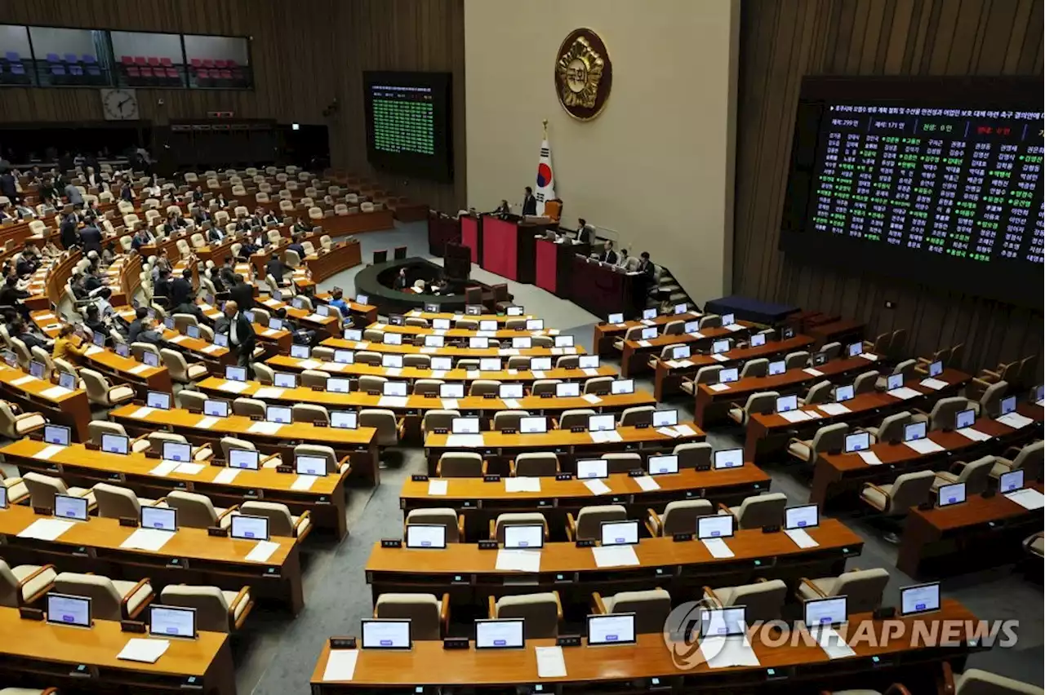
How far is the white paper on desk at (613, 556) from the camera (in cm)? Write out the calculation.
Edge pixels: (593, 557), (637, 554)
Actual size ≈ 34.7 cm
Size in the image = sqrt((637 - 593)^2 + (557 - 554)^2) = 44 px
Focal length ≈ 730 px
Depth = focal length * actual size / size in the image = 730 * 34.7 / 44 = 575.7 cm
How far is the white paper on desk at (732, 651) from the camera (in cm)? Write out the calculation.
Edge pixels: (701, 652), (753, 649)
Actual size ≈ 34.0 cm
Size in the image = sqrt((753 - 701)^2 + (652 - 649)^2) = 52 px
Depth = focal length * actual size / size in the image = 730 * 34.0 / 52 = 477.3 cm
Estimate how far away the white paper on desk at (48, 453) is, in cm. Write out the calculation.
Edge pixels: (32, 457), (67, 446)
Actual size ≈ 37.3 cm
Size in the image = sqrt((67 - 32)^2 + (457 - 446)^2) = 37 px
Depth = focal length * actual size / size in the image = 730 * 37.3 / 37 = 735.9 cm
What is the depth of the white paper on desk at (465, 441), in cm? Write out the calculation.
Edge pixels: (446, 441), (484, 440)
Actual size ≈ 40.5 cm
Size in the image = sqrt((484 - 446)^2 + (441 - 440)^2) = 38 px
Depth = focal length * actual size / size in the image = 730 * 40.5 / 38 = 778.0 cm
